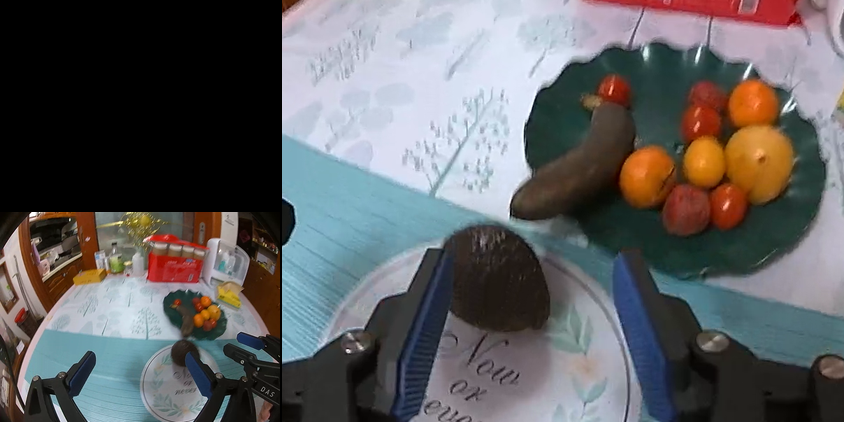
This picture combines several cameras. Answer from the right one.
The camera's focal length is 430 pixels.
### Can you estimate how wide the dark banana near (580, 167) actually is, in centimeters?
~3.6 cm

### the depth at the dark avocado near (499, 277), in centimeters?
~21.6 cm

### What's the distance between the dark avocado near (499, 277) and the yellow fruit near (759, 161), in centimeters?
~18.6 cm

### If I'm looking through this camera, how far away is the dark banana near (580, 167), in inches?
~10.5 in

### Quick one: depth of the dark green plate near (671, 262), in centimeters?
~24.8 cm

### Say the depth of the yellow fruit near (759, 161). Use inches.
~10.2 in

